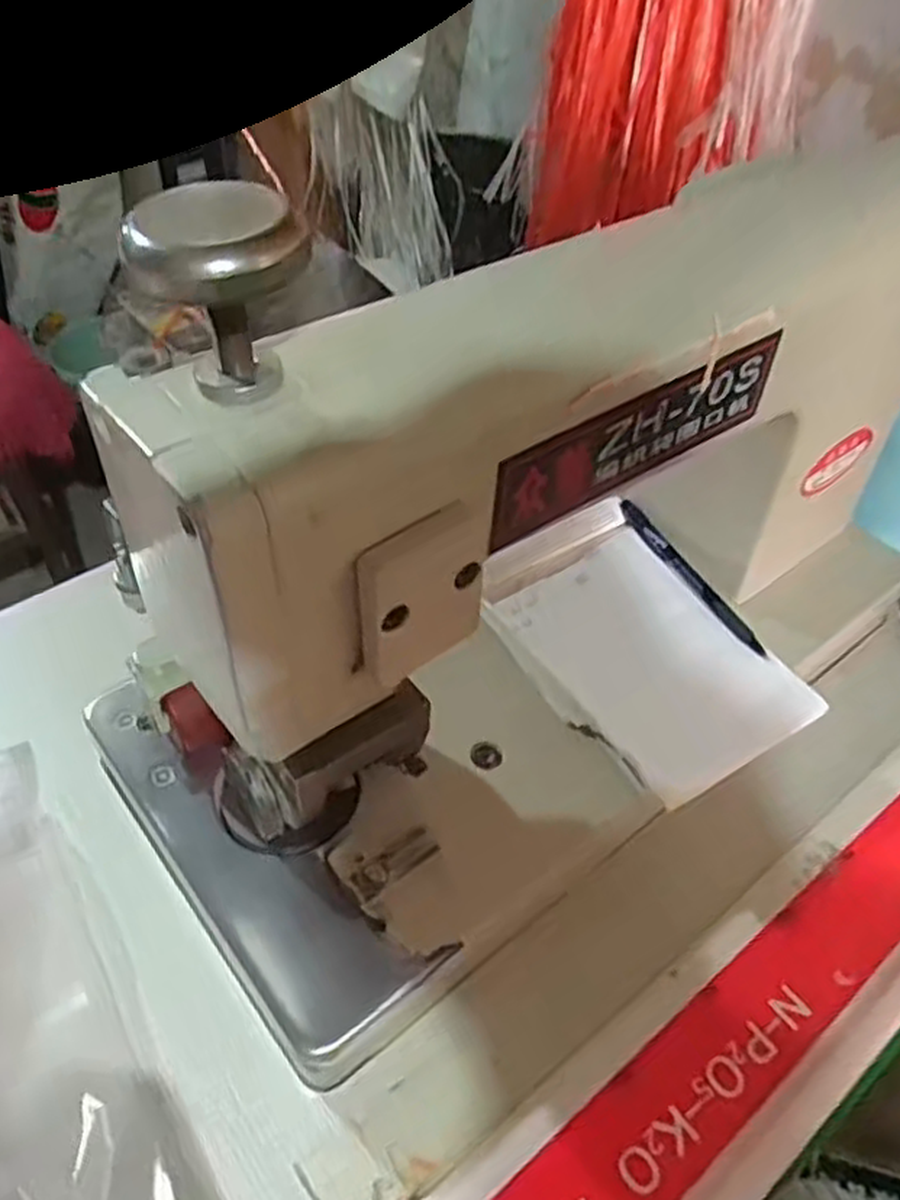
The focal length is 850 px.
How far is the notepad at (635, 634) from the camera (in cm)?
52.2
